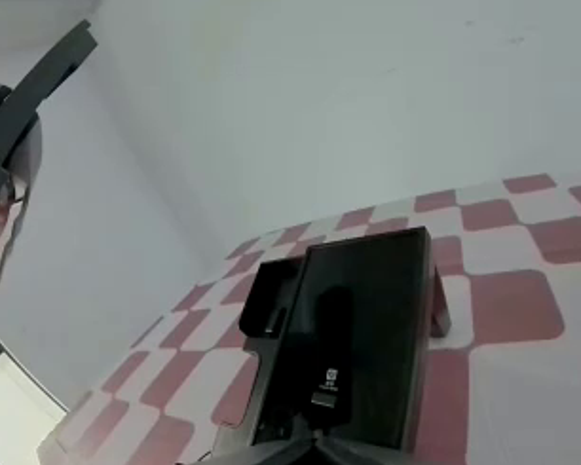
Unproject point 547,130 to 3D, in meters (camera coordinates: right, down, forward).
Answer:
(0.784, -0.364, 0.704)

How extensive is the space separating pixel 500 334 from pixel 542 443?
0.082 metres

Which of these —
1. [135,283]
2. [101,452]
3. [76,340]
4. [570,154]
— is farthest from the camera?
[135,283]

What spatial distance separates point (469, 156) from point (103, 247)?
150.4 centimetres

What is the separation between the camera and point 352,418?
0.100 m

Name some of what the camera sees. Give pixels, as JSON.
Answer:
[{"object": "handset", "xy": [54, 65]}]

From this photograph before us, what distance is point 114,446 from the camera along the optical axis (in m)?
0.225

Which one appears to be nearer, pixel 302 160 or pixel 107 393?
pixel 107 393

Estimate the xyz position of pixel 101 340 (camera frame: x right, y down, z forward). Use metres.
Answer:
(-0.821, 0.427, 1.060)

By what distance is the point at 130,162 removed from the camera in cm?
143.2

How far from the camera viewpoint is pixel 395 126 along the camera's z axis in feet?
3.035

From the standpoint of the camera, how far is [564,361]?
11.5 centimetres

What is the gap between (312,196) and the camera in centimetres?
117.0

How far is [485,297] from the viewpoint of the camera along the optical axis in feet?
0.645

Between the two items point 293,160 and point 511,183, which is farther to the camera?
point 293,160

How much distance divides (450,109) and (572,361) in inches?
36.24

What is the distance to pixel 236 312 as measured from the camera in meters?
0.379

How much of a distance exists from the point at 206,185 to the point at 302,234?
950 mm
